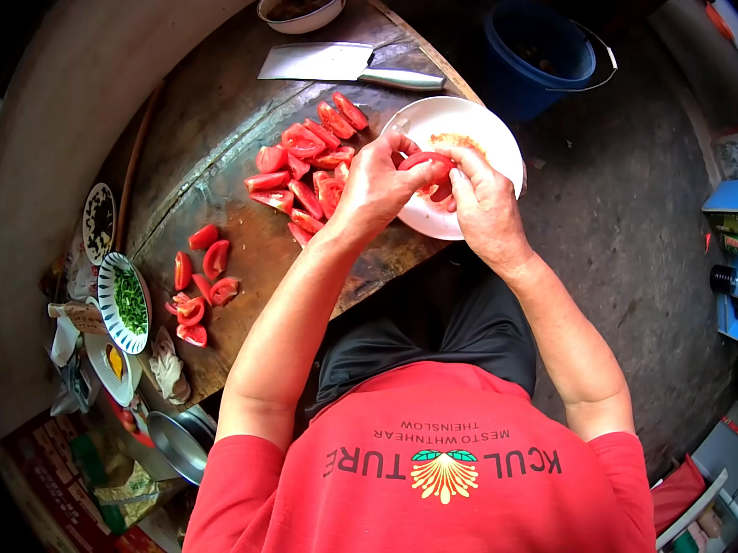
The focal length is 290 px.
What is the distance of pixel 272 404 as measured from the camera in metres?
0.252

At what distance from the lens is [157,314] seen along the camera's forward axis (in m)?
0.435

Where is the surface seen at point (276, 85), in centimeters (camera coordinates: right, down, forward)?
(-14.9, -29.4, 34.9)

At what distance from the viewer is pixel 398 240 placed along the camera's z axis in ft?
1.185

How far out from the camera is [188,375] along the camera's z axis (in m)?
0.449

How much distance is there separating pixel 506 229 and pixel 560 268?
2.801 ft

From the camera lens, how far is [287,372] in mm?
256

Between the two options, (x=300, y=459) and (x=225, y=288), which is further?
(x=225, y=288)

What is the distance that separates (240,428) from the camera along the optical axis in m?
0.212

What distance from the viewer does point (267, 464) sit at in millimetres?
188

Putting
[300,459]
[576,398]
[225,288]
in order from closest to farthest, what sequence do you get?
[300,459], [576,398], [225,288]

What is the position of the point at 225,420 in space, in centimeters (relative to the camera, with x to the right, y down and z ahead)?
(-14.0, 13.6, 22.2)

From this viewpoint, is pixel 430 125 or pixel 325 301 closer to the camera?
pixel 325 301

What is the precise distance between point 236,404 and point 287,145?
0.311m

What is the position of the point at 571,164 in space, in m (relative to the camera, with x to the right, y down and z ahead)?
(0.743, -0.425, 0.796)

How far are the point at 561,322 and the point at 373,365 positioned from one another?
0.927ft

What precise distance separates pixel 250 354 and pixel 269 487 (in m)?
0.122

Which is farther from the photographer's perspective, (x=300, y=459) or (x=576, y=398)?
(x=576, y=398)

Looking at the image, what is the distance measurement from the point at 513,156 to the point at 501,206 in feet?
0.457

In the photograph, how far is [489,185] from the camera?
0.213 m

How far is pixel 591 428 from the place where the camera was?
0.628 ft

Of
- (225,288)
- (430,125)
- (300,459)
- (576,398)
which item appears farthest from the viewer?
(225,288)

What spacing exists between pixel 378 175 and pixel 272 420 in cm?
25.0
